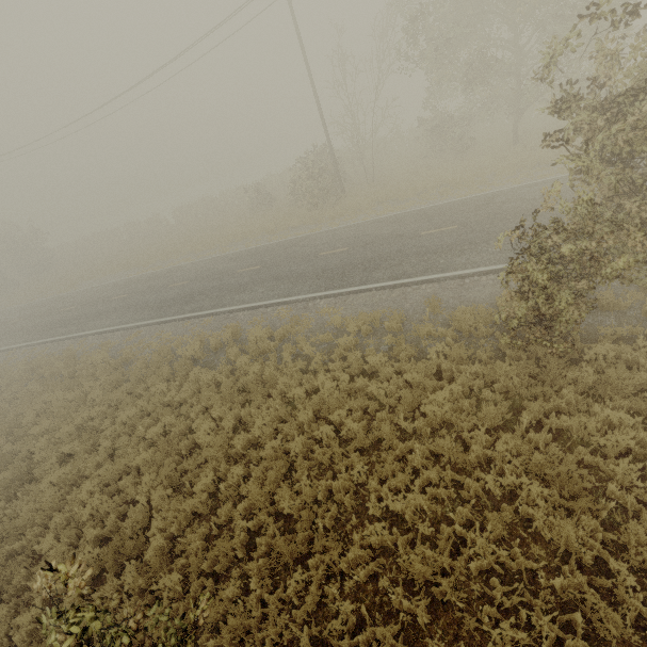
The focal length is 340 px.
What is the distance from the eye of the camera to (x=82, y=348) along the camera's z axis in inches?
717

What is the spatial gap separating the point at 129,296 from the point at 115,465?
1478cm

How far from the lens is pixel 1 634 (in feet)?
23.4

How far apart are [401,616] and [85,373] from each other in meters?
15.3

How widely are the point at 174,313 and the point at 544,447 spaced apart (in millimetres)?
16223

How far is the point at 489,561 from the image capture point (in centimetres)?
537

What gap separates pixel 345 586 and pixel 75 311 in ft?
80.9

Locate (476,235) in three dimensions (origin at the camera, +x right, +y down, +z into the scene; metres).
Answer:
(6.05, -3.50, 13.28)

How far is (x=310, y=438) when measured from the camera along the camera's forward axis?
28.7 feet

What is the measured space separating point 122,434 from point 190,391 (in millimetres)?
2440

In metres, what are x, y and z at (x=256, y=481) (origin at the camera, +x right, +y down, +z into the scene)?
(-1.55, 3.65, 8.01)

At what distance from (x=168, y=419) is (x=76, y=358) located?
907cm

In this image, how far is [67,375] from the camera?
15715mm

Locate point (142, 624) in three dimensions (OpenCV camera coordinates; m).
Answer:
(-1.86, 3.09, 3.59)

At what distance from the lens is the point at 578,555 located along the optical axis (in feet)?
16.8

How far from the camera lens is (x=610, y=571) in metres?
4.99

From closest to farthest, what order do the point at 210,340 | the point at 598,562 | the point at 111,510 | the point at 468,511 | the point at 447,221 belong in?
the point at 598,562, the point at 468,511, the point at 111,510, the point at 210,340, the point at 447,221

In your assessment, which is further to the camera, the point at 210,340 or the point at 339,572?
the point at 210,340

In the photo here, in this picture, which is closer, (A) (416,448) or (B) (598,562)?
(B) (598,562)

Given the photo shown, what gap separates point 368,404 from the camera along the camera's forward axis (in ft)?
29.0

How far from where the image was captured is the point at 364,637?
5152 mm

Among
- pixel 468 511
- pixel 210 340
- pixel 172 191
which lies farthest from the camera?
pixel 172 191

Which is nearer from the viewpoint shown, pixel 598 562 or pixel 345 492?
pixel 598 562
